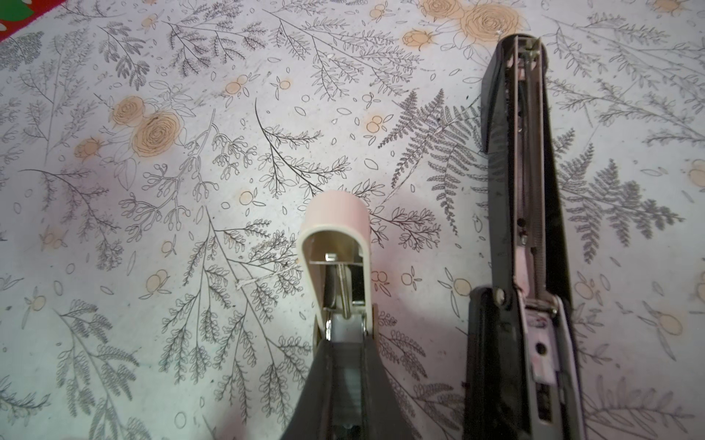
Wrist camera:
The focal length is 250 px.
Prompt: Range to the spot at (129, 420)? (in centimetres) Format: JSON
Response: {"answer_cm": 12.2}

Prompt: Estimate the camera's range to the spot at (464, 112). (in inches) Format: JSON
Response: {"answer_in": 6.4}

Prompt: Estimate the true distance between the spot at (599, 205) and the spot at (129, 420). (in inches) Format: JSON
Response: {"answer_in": 10.3}

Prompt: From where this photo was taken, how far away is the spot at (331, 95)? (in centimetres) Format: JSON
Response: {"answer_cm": 18.1}

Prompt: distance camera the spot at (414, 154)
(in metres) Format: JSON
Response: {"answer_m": 0.156}

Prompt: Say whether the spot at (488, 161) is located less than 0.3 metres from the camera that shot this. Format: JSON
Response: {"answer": true}

